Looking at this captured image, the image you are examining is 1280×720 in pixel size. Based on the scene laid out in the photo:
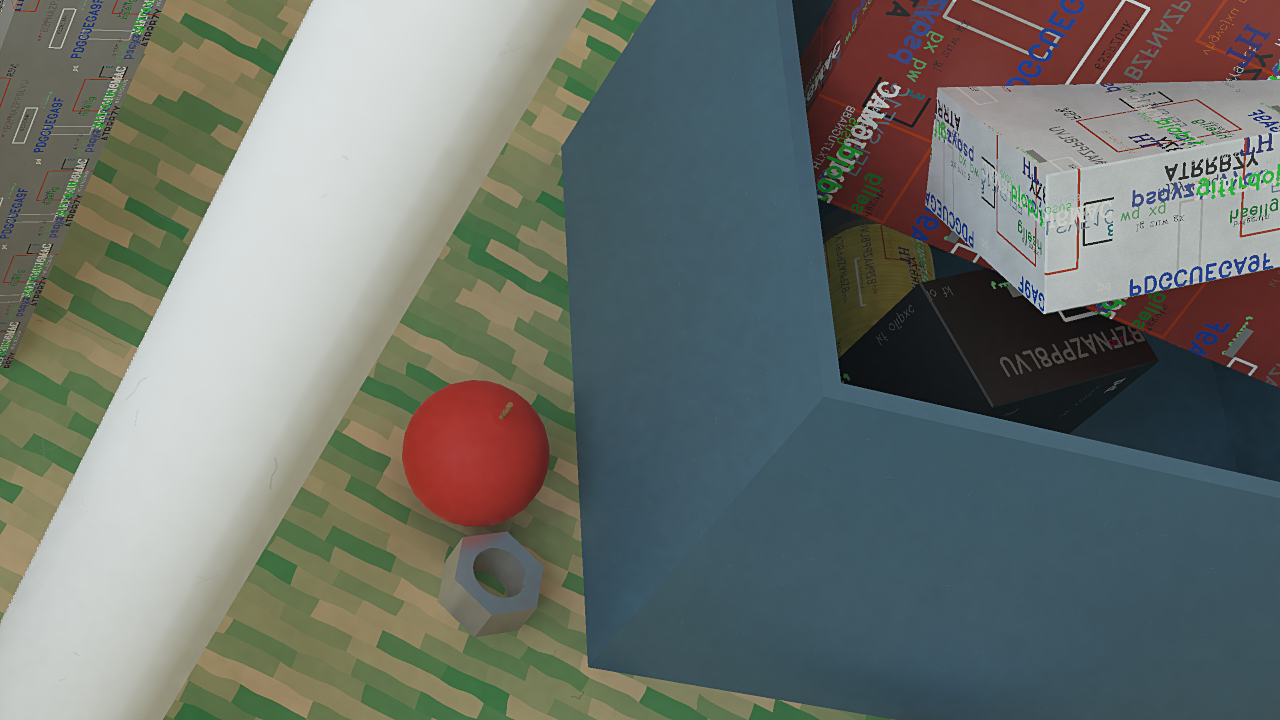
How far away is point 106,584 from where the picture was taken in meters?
0.683

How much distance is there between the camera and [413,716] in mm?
1038

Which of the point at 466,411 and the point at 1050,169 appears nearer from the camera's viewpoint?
the point at 1050,169

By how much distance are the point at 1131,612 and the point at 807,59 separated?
11.11 inches

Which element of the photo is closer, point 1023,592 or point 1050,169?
point 1050,169

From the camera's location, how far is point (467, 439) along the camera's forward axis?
1.061 metres

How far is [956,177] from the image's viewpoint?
105.8 cm

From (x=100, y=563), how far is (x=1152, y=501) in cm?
48.2

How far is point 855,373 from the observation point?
113.1 centimetres

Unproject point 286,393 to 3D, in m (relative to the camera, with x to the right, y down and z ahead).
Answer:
(-0.090, 0.009, 0.631)

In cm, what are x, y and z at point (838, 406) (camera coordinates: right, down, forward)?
(7.5, 1.8, 93.7)

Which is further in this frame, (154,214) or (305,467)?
(154,214)

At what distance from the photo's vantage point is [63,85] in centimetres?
89.9

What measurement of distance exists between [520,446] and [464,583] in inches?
2.49

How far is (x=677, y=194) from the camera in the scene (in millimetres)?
1107

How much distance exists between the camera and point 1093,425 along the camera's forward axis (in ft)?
4.310

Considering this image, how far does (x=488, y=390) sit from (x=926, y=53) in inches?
9.33

